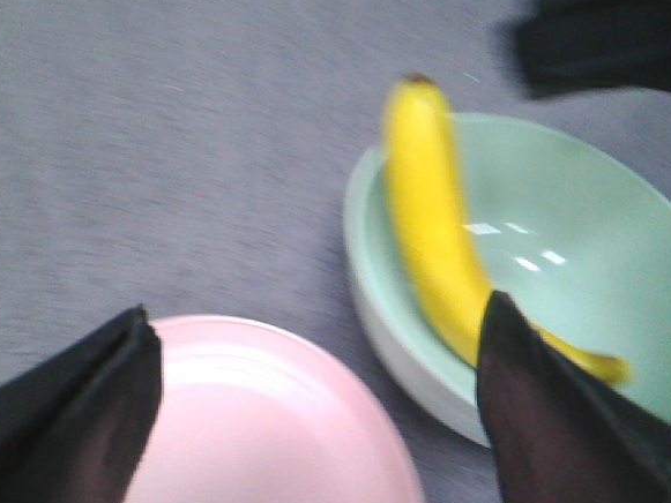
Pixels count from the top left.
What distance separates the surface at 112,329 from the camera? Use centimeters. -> about 10 cm
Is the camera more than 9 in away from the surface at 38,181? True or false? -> true
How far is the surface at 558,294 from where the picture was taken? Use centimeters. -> about 36 cm
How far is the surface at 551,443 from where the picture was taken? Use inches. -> about 4 in
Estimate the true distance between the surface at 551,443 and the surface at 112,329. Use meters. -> about 0.07 m
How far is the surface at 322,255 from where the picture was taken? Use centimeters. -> about 37 cm
